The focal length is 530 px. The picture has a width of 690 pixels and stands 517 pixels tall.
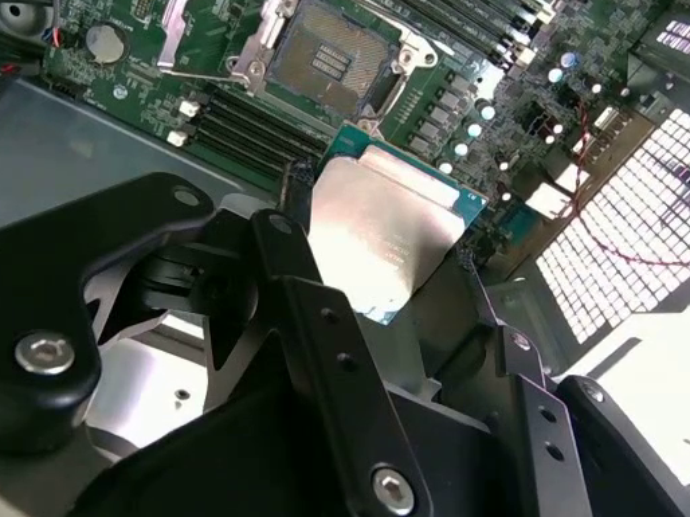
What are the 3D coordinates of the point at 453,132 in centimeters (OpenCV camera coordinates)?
(6.5, -7.6, 32.1)

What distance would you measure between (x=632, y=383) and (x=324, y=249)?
0.445 metres

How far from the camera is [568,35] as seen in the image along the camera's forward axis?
290 mm

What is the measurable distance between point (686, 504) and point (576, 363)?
16.8 centimetres

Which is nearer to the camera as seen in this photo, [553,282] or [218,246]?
[218,246]

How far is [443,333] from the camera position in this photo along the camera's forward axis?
0.140 m

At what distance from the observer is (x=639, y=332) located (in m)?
0.233

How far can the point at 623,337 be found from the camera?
237mm

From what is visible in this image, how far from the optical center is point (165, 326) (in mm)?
209

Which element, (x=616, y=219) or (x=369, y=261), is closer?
(x=369, y=261)

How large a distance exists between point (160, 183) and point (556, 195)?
265 mm

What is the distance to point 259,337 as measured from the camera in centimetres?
9.4

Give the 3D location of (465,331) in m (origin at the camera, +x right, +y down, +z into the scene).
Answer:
(0.029, 0.018, 0.131)

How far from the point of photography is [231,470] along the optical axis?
65 mm

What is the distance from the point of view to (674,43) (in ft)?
0.886

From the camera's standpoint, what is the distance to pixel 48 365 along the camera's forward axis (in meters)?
0.063

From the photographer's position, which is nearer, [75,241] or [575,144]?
[75,241]

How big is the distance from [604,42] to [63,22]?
29.6 cm

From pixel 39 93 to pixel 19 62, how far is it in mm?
18

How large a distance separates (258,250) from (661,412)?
542mm

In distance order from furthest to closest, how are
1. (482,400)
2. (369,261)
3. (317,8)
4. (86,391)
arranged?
(317,8) → (369,261) → (482,400) → (86,391)

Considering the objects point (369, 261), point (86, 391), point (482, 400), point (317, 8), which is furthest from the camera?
point (317, 8)

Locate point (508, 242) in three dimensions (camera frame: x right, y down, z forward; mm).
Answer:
(109, -11, 359)
